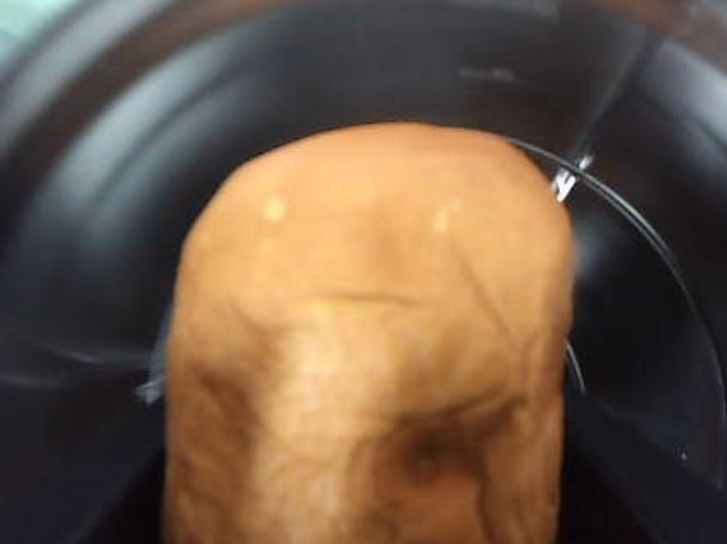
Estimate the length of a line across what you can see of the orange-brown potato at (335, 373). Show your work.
Real span ≈ 4.2 cm
Opposite edges: (166, 371), (563, 376)
Span in the image = √((563 - 166)² + (376 - 371)²) = 397 px
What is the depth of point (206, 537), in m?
0.075
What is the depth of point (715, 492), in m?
0.083
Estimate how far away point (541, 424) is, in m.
0.079
